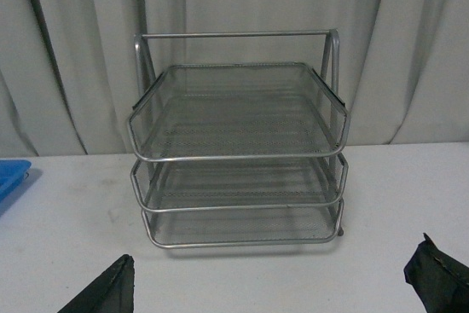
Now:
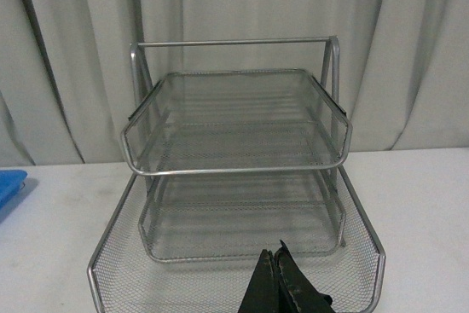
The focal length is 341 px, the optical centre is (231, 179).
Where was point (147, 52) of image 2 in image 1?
[150, 44]
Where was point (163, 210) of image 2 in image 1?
[165, 198]
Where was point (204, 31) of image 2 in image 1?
[206, 24]
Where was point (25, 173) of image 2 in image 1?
[29, 163]
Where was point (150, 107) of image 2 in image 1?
[153, 98]
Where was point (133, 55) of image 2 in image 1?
[137, 46]
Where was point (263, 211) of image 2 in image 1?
[262, 201]
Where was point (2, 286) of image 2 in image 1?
[9, 270]
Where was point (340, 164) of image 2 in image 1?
[339, 151]
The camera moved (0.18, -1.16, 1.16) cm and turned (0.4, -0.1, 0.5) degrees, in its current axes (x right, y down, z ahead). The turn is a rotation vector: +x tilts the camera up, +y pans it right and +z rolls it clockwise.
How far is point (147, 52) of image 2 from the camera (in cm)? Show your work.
Same point in image 1: (150, 44)
Lens distortion: small
Corrected for the turn = (150, 44) rotated by (-0.4, 0.1, -0.5) degrees = (150, 48)
Shift in y = 48 − 52 = -4 px, too small to triangulate
Estimated depth ≈ 59.0 cm
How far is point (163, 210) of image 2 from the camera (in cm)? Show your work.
Same point in image 1: (165, 198)
Lens distortion: small
Corrected for the turn = (165, 198) rotated by (-0.4, 0.1, -0.5) degrees = (166, 201)
Shift in y = 201 − 210 = -9 px, too small to triangulate
Estimated depth ≈ 58.4 cm
